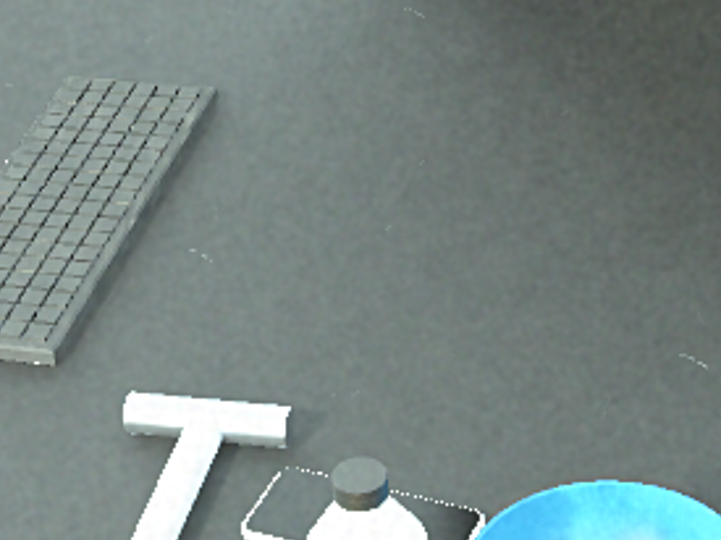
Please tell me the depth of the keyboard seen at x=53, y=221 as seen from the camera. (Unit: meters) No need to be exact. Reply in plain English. Maybe 1.7 metres.
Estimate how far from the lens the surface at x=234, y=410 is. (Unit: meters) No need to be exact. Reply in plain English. 1.5 metres, roughly.
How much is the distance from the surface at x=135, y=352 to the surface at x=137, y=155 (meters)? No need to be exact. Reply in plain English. Close to 0.2 metres.
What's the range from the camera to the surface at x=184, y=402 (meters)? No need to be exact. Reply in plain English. Maybe 1.5 metres.
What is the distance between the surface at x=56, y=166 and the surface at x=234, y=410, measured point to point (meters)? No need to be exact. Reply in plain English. approx 0.4 metres
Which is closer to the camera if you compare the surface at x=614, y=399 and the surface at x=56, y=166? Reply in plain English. Pretty sure it's the surface at x=614, y=399.
